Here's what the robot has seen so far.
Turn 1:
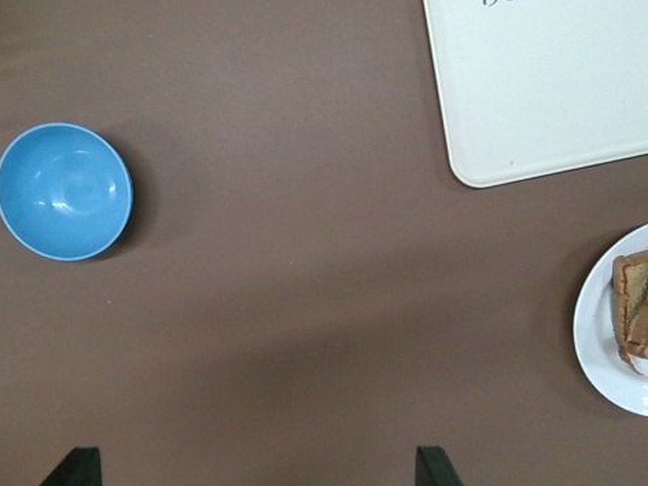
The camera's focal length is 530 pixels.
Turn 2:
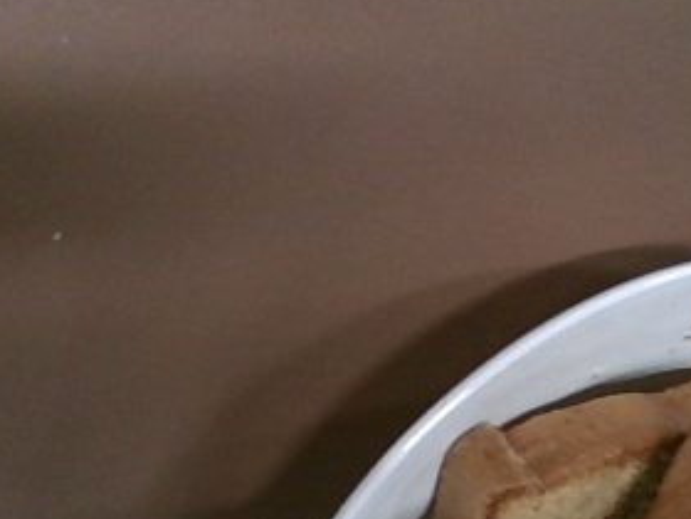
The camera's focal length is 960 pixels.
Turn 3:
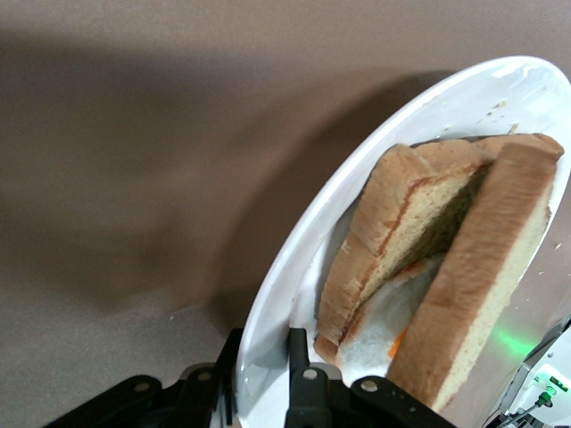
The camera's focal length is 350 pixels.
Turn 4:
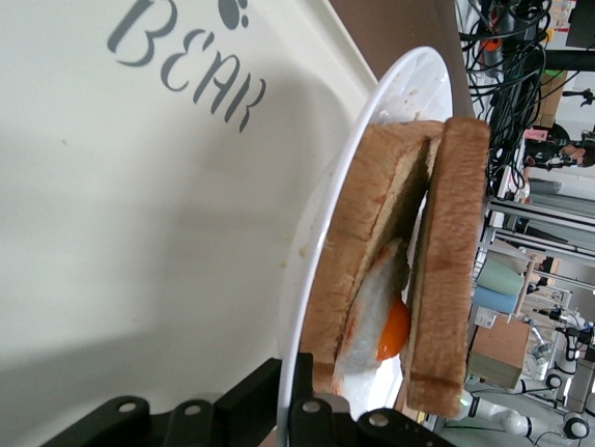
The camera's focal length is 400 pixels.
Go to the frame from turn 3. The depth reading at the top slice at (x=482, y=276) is 12.0 centimetres.
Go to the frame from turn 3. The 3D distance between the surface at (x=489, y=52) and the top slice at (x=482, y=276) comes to 11.4 centimetres.
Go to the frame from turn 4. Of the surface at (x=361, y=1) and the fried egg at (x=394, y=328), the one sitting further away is the surface at (x=361, y=1).
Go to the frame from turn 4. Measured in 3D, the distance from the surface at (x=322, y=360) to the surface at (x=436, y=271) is 6.1 centimetres.
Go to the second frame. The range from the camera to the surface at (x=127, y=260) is 17.9 centimetres.
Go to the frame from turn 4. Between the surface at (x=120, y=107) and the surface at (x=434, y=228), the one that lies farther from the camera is the surface at (x=434, y=228).
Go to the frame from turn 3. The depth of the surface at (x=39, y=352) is 11.1 centimetres.
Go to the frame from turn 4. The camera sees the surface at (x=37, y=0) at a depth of 11.6 centimetres.
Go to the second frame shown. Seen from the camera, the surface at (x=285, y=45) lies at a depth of 18.1 centimetres.
